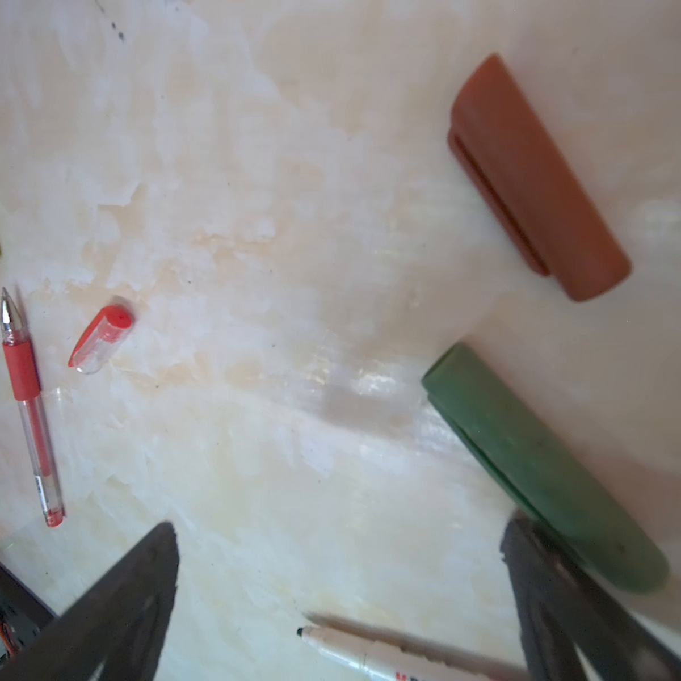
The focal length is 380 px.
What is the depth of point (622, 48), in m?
0.065
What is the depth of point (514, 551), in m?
0.092
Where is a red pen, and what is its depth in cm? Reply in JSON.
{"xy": [16, 334], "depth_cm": 18.3}
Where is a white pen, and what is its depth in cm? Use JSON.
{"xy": [375, 658], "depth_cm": 12.5}
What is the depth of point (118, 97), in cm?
11.9
